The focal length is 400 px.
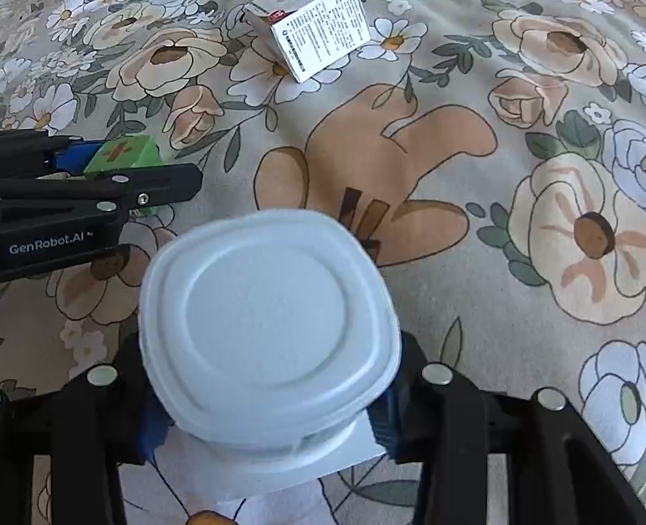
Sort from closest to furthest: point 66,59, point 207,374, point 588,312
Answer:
point 207,374 < point 588,312 < point 66,59

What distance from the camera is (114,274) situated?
163 millimetres

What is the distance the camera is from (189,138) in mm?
208

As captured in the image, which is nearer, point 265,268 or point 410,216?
point 265,268

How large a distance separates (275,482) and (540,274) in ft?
0.381

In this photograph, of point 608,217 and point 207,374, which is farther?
point 608,217

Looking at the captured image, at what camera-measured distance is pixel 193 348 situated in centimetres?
6.6

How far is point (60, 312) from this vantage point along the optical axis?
158 mm

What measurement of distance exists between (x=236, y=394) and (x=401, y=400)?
3.6 cm

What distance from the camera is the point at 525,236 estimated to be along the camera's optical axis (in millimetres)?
144

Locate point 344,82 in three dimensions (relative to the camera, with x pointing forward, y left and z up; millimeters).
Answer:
(208, -14, 100)

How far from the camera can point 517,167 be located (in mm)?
158

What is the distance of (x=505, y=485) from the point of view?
108mm

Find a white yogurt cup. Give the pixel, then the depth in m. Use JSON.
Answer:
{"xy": [269, 331], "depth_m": 0.069}

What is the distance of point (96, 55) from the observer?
0.276 meters

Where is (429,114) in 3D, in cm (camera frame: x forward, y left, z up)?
(18.3, -5.4, 7.0)

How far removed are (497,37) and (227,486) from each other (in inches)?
10.59

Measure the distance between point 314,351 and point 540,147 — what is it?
152 mm
